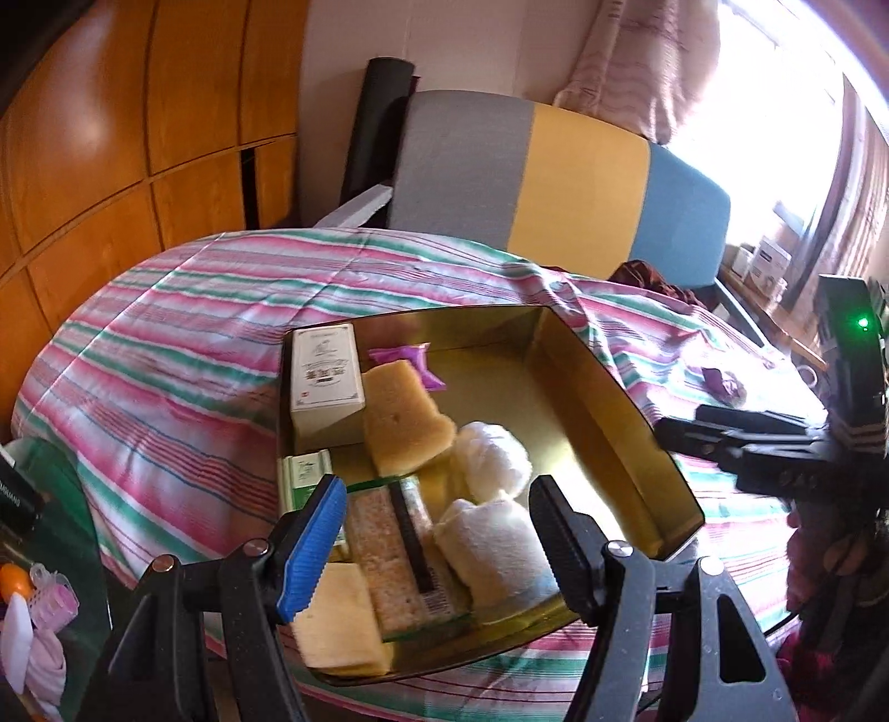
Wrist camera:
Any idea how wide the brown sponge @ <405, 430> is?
5.3 cm
